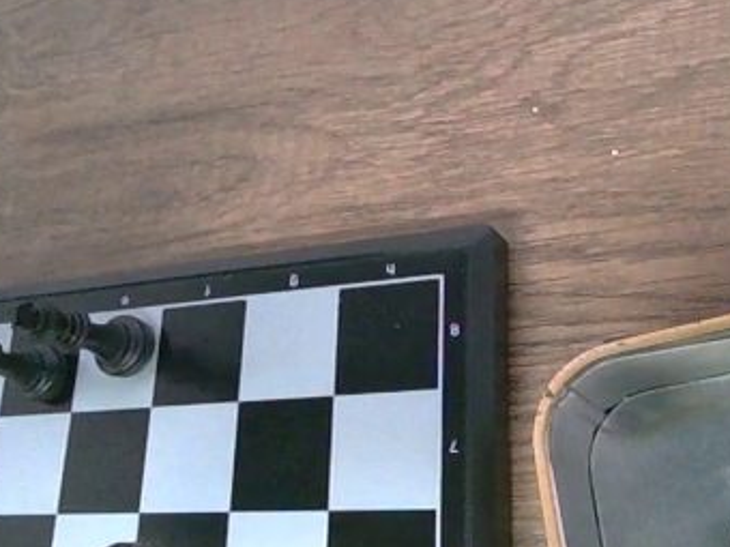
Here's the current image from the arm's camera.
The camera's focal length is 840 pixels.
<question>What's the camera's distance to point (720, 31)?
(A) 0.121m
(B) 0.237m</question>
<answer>B</answer>
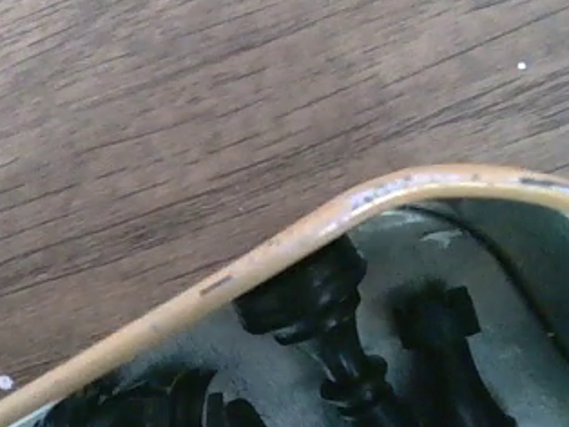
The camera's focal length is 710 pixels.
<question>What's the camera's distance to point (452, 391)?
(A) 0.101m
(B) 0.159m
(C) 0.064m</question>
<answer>A</answer>
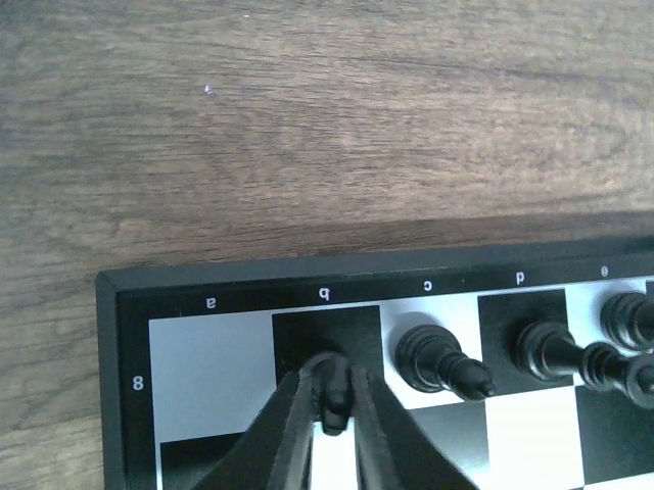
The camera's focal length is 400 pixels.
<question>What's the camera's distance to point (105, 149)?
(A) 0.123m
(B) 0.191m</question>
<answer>A</answer>
